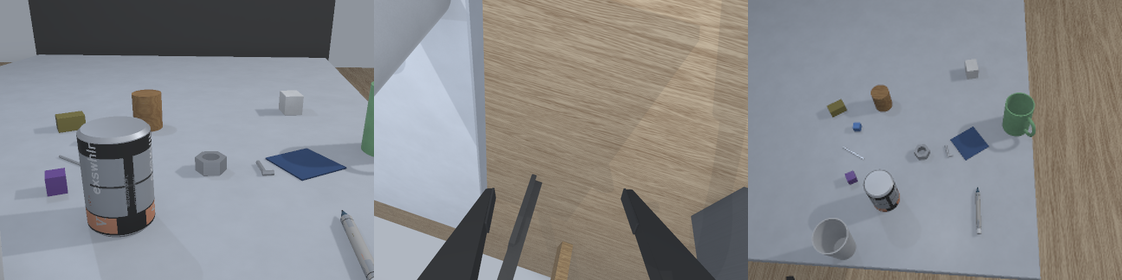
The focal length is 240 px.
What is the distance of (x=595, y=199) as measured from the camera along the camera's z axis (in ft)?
5.653

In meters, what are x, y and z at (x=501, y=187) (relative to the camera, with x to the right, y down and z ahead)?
(-0.486, 0.389, 1.910)

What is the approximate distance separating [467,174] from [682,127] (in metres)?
0.979

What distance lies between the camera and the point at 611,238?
2.161 meters

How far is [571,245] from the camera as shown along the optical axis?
2497mm

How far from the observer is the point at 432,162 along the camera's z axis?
1.302ft

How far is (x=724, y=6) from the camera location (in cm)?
73.8

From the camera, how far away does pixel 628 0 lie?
76.6 centimetres

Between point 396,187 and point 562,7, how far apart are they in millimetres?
742

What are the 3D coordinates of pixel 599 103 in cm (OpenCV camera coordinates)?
(16.5, -16.4, 108.1)

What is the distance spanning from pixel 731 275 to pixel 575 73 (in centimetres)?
117.4

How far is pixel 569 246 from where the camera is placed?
248.6 centimetres

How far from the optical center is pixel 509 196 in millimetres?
1997

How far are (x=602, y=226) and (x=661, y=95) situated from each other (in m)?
1.365

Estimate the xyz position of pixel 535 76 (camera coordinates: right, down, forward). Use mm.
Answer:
(-116, -279, 1039)

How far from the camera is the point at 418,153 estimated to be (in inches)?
15.14
